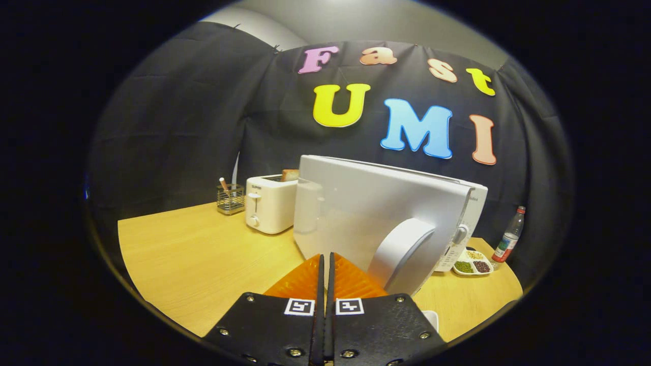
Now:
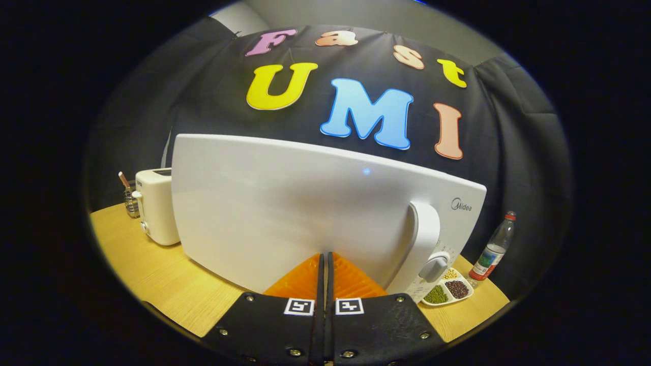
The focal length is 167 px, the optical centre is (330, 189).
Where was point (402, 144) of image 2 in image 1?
[446, 154]
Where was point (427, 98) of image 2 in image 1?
[463, 111]
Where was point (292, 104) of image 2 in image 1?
[356, 122]
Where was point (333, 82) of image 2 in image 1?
[386, 102]
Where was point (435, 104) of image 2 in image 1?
[471, 116]
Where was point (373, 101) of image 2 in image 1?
[420, 119]
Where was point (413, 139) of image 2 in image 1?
[454, 149]
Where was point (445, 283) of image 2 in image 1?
[473, 262]
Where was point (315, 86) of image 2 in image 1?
[371, 105]
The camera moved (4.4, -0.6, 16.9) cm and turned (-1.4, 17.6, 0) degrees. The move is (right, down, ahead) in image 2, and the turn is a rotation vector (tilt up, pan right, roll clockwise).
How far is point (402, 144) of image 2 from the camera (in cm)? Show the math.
Same point in image 1: (446, 154)
Lens distortion: too large to triangulate
Estimated depth: about 55.7 cm
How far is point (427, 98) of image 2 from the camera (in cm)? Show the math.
Same point in image 1: (463, 111)
Lens distortion: too large to triangulate
Estimated depth: about 53.4 cm
